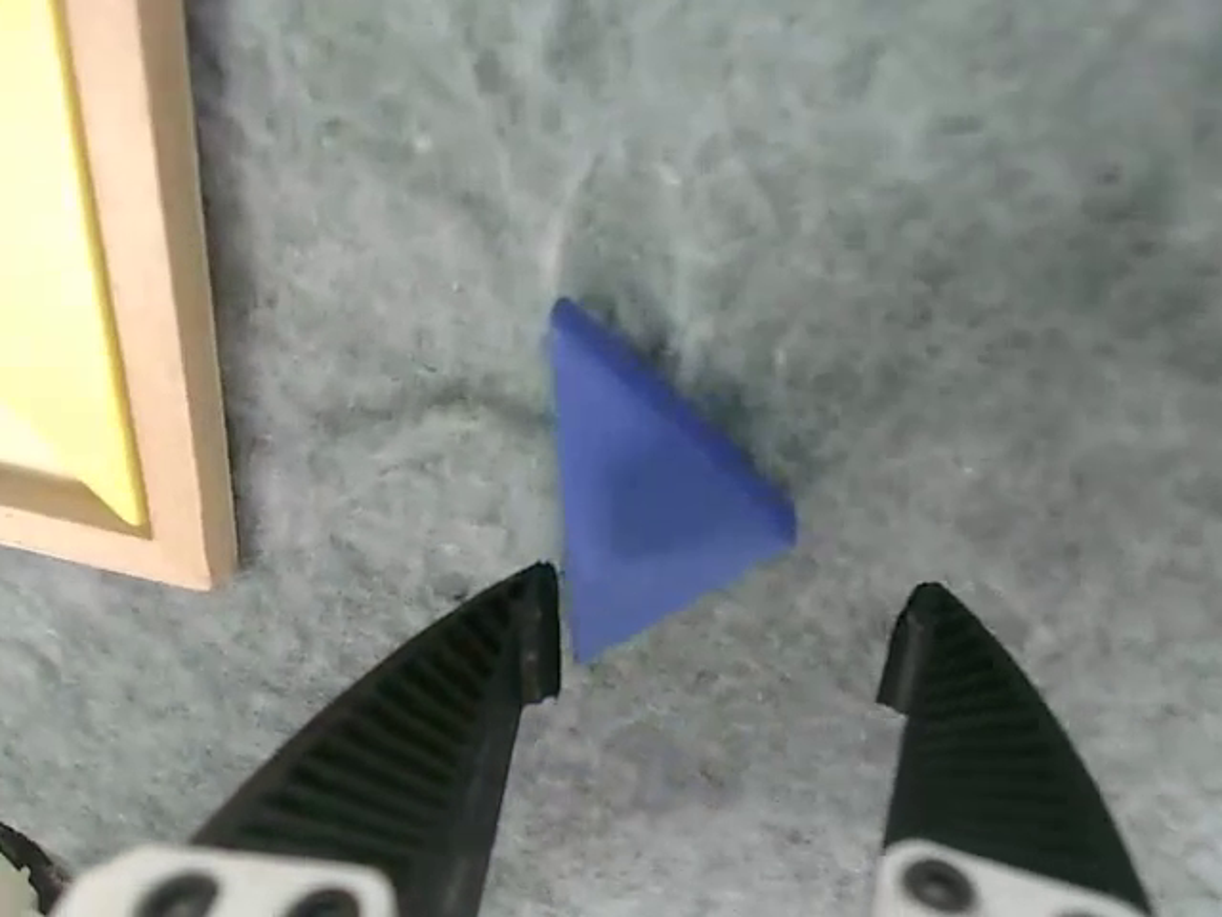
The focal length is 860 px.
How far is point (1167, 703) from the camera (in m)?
0.146
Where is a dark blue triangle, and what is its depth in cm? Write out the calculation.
Location: (650, 488)
Endpoints: (561, 481), (755, 466)
Size in the image = sqrt((755 - 561)^2 + (481 - 466)^2) = 195 px
True size: about 2.9 cm
Depth = focal length * true size / size in the image = 860 * 2.9 / 195 = 12.8 cm
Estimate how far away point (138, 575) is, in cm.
15.4
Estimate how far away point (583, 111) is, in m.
0.108
